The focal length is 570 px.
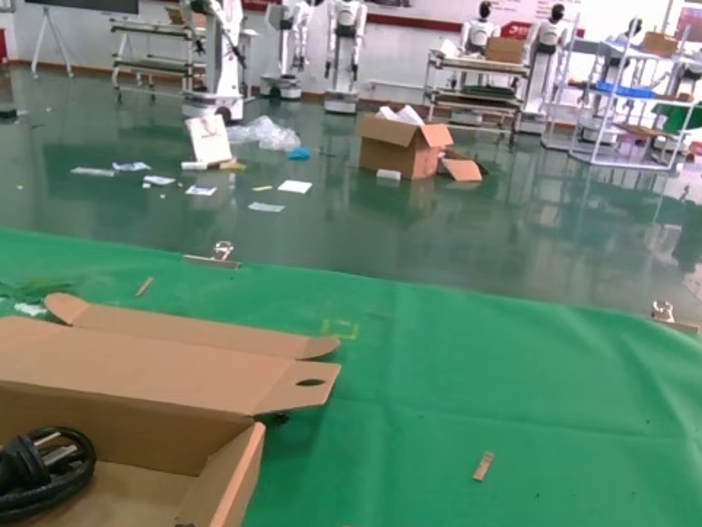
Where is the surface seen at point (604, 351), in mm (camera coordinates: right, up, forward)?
(278, -96, 612)

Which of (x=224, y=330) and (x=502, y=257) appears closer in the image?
(x=224, y=330)

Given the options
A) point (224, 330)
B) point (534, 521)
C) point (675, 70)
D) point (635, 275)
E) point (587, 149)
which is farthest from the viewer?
point (587, 149)

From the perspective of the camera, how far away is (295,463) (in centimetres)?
41.8

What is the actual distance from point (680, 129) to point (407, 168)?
2.528 meters

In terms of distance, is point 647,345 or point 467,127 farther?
point 467,127

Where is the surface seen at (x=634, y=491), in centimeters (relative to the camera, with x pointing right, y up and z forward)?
(21.6, -17.4, 41.8)

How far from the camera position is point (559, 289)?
2.748 m

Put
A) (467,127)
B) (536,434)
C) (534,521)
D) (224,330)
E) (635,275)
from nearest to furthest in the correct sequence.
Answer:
1. (534,521)
2. (536,434)
3. (224,330)
4. (635,275)
5. (467,127)

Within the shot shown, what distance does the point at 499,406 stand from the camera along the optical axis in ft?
1.657

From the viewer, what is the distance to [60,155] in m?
3.940

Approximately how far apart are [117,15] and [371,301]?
21.100 ft

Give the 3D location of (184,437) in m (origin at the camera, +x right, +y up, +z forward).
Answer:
(-0.115, -0.120, 0.391)

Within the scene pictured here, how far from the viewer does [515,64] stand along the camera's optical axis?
5177mm

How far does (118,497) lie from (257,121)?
15.613ft

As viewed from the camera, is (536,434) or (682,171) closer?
(536,434)

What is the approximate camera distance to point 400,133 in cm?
401.1

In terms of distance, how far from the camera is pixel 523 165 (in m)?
4.662

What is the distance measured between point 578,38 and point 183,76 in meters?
3.708

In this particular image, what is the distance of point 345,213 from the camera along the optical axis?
134.86 inches

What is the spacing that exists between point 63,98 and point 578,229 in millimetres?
4700

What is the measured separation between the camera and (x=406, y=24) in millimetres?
5529

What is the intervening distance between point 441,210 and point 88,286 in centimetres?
308.0
